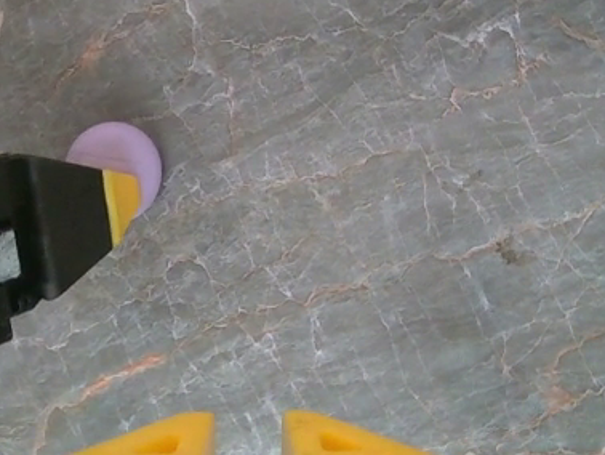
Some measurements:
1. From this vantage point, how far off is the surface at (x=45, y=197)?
0.234 metres
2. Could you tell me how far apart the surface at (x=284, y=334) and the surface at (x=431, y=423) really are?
0.078 metres
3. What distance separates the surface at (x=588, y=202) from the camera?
0.278 metres
